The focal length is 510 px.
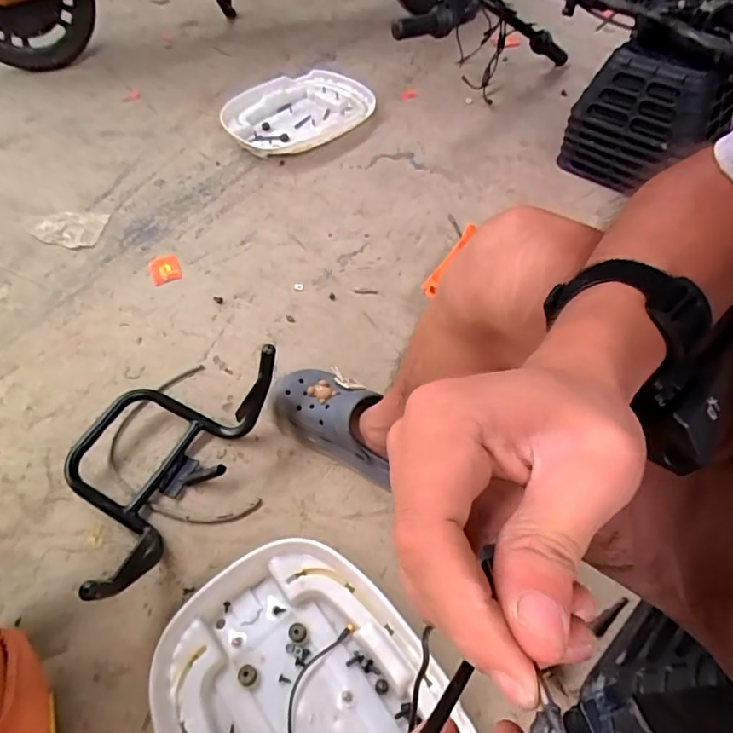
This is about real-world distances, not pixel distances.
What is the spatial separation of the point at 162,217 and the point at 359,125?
1.665 feet

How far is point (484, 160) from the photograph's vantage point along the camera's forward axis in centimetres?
115.8

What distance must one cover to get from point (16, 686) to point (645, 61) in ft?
4.071

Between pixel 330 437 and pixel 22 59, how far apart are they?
1.470 meters

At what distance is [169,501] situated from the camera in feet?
2.279

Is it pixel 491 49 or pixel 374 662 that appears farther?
pixel 491 49

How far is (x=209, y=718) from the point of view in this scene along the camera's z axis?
0.537m

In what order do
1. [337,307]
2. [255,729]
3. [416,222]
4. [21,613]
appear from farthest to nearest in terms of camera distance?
1. [416,222]
2. [337,307]
3. [21,613]
4. [255,729]

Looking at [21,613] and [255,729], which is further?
[21,613]

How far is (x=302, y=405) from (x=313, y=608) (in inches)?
10.28

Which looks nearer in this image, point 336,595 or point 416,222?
point 336,595

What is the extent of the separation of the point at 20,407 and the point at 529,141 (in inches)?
45.23

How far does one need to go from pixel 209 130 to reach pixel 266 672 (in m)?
1.163

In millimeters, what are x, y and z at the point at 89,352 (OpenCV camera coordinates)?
(-466, -24, 848)

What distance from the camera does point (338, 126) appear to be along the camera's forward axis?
3.870ft

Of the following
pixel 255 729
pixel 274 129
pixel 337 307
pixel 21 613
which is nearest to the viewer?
pixel 255 729

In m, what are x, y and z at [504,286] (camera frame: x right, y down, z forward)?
(0.088, -0.051, 0.324)

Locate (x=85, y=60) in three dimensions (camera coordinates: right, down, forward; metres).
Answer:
(-0.787, -0.856, 1.416)

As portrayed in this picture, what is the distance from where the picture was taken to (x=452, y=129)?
121.2 cm

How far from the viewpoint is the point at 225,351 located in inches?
33.34

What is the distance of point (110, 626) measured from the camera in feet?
2.001

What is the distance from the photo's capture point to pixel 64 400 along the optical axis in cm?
79.1

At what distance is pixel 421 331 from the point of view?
471 mm
